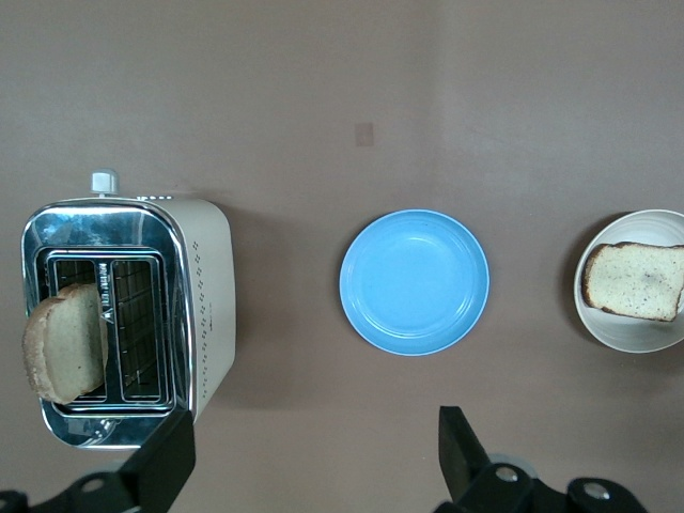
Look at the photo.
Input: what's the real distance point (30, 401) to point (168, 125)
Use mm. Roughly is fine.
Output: Approximately 440 mm
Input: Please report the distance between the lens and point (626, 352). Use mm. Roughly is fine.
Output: Approximately 564 mm
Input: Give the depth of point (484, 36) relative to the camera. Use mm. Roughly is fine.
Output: Approximately 520 mm
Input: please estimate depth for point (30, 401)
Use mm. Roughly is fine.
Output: Approximately 587 mm
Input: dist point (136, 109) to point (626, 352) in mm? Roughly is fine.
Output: Approximately 729 mm
